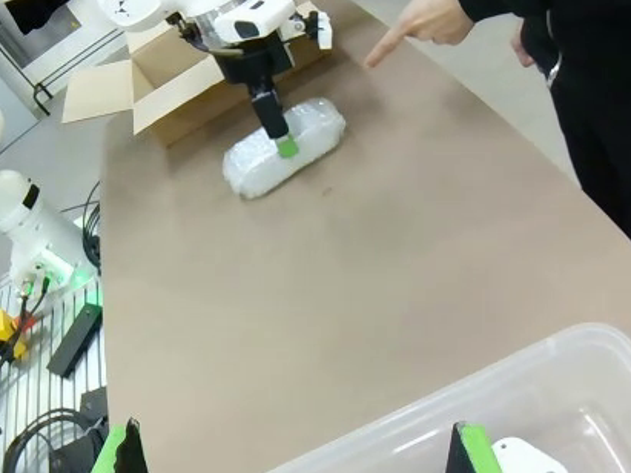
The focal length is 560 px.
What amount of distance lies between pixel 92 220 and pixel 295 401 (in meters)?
0.764

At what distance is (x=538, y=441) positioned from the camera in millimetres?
413

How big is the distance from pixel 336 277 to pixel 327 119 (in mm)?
232

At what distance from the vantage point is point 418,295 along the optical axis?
0.554 metres

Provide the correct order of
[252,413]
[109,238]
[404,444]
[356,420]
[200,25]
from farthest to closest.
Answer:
[109,238], [200,25], [252,413], [356,420], [404,444]

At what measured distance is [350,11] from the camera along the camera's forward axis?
101.5 cm

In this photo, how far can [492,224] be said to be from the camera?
1.878ft

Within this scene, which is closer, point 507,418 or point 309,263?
point 507,418

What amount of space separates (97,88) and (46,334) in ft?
1.617

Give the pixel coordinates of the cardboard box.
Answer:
(165, 86)

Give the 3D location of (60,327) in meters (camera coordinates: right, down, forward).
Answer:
(-0.497, 0.175, 0.999)

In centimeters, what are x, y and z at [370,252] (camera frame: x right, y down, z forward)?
(6.2, 1.8, 61.8)

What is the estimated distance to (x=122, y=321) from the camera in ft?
2.334

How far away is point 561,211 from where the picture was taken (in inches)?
21.56

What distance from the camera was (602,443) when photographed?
0.388 m

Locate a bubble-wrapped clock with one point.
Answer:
(283, 151)

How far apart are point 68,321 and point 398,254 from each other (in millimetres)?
712

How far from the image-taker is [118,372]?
2.142 feet

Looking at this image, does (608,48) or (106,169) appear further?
(106,169)
